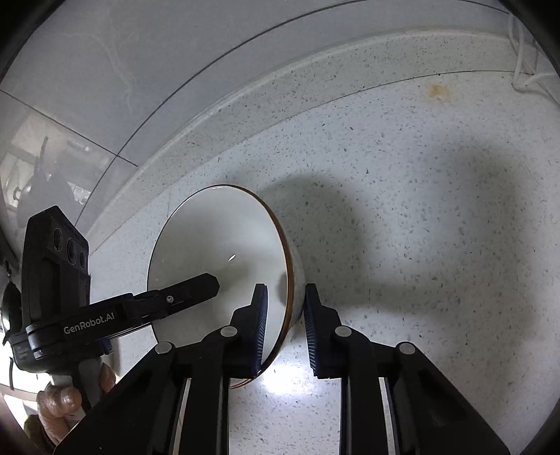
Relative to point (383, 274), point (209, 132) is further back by 7.4 cm.
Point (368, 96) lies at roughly 15.5 cm from the camera.
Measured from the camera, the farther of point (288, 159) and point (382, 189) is point (288, 159).
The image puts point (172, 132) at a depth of 18.5 cm.
